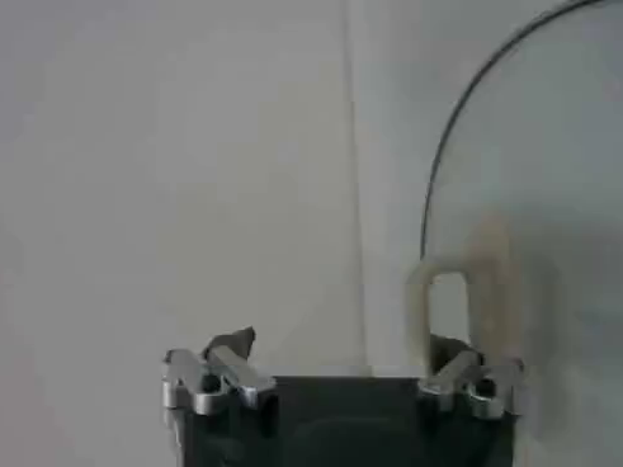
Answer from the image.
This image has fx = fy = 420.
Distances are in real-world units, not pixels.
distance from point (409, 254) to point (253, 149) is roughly 259 millimetres
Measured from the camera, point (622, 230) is 148 millimetres away.
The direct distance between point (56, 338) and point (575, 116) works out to 614 millimetres.
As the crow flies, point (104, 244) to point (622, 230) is 544 millimetres.
